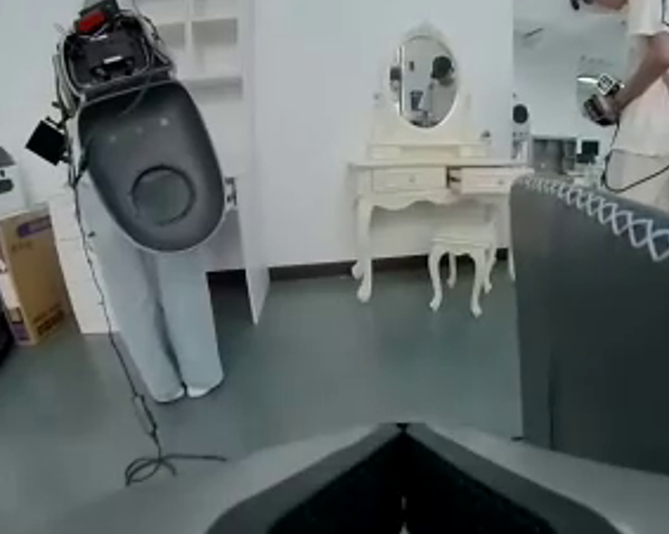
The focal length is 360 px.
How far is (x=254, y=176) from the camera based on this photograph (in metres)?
1.997

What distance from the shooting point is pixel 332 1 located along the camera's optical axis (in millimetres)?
1735

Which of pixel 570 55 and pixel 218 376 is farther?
pixel 570 55

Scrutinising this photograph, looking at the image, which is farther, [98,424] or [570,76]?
[570,76]

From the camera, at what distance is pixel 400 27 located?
5.899 ft

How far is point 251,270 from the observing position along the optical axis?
1768 millimetres

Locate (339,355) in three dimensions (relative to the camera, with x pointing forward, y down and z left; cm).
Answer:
(146.0, 36.6, -1.4)

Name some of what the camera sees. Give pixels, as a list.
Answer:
- robot stand [147,199]

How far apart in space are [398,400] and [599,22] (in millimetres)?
4546

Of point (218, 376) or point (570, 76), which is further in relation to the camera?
point (570, 76)

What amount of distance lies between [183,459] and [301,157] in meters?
1.615

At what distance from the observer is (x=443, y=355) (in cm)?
137.5

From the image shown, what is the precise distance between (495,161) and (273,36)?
1415mm

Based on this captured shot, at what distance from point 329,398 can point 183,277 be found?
0.638m

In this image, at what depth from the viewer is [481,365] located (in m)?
1.274

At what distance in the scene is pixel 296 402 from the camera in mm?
1219

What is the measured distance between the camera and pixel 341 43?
1825mm

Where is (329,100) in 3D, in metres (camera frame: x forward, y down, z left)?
(1.933, -0.949, 0.050)
